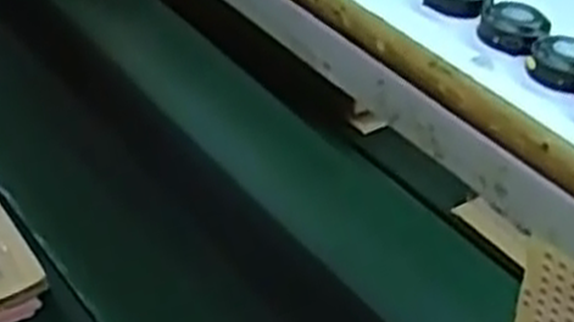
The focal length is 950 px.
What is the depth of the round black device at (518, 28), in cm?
41.7
